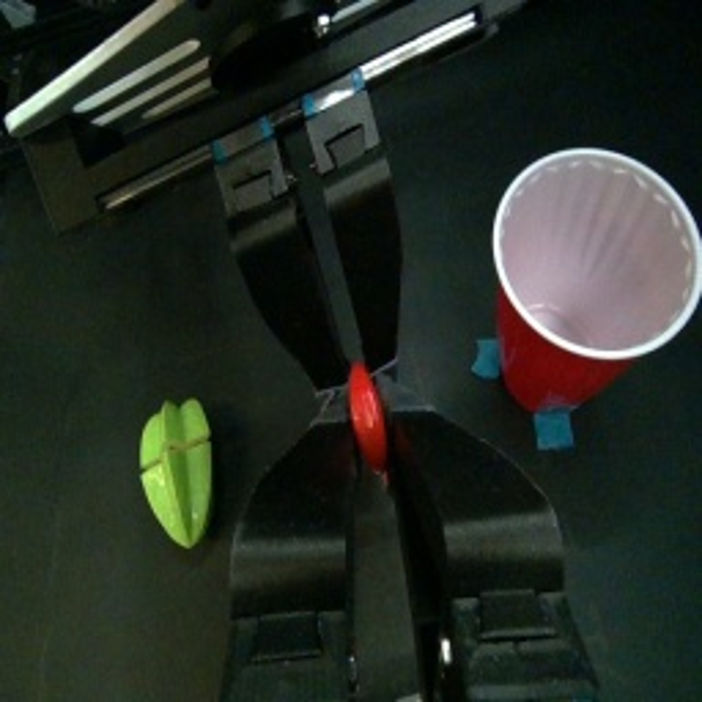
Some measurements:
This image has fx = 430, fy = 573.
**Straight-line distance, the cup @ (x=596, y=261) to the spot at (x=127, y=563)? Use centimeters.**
Around 34.1 cm.

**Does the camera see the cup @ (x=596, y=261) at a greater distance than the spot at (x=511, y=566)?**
Yes.

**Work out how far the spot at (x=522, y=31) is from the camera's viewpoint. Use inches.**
Around 17.4 in.

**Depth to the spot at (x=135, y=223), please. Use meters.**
Around 0.412 m.

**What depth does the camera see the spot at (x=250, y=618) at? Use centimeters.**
Around 7.0 cm.

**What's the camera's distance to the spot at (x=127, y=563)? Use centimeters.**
Around 29.3 cm.

